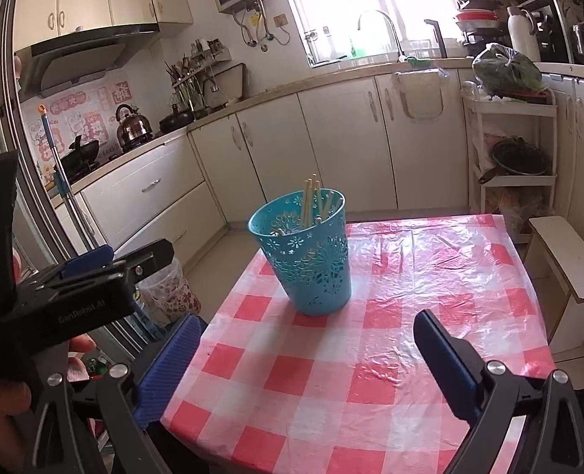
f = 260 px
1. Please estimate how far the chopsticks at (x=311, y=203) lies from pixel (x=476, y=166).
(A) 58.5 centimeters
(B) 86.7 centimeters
B
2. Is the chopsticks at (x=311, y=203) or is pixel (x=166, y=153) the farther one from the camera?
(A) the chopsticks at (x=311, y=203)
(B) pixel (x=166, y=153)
B
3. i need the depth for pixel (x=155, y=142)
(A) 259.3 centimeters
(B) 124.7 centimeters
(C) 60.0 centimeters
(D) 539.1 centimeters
B
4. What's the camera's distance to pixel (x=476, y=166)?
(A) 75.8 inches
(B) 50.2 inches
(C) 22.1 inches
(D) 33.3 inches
D
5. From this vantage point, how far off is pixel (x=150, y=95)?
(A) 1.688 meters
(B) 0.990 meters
A
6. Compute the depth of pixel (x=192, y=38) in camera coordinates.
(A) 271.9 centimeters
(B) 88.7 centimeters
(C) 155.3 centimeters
C
